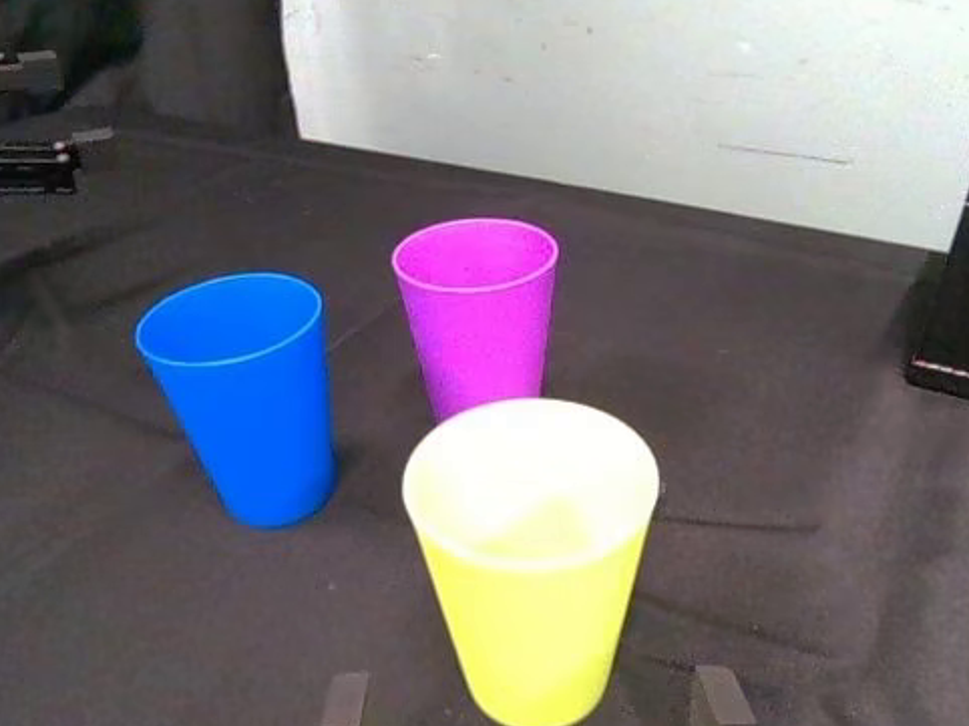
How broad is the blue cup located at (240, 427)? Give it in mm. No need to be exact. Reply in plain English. To fit around the blue cup located at (240, 427), the fingers should spread 54 millimetres.
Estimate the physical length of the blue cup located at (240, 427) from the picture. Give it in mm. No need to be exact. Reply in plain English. The length of the blue cup located at (240, 427) is about 94 millimetres.
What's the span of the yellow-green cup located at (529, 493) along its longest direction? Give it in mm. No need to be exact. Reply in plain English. The object referred to as the yellow-green cup located at (529, 493) is roughly 90 millimetres long.
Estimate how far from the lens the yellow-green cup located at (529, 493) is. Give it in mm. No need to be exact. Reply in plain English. The distance from the camera to the yellow-green cup located at (529, 493) is 234 millimetres.
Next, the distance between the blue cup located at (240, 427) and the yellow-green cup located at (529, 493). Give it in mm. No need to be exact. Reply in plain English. The blue cup located at (240, 427) and the yellow-green cup located at (529, 493) are 106 millimetres apart.
